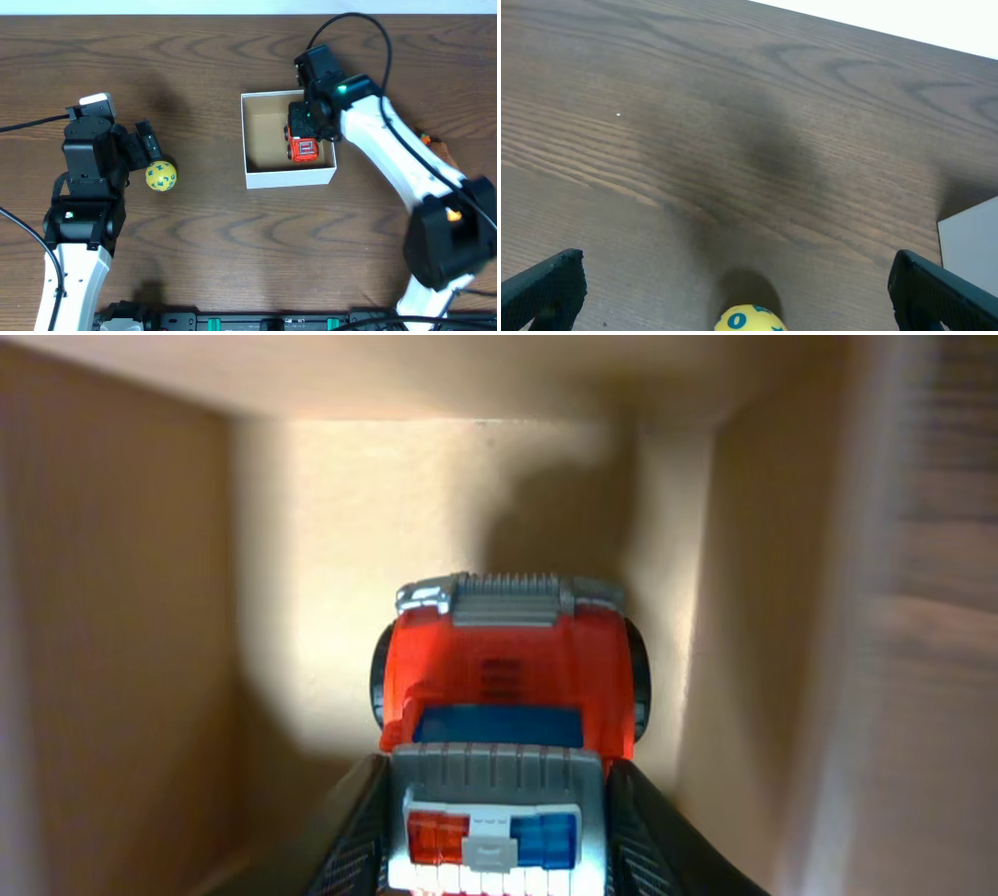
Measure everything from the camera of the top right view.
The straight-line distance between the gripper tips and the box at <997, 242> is 0.288 meters.
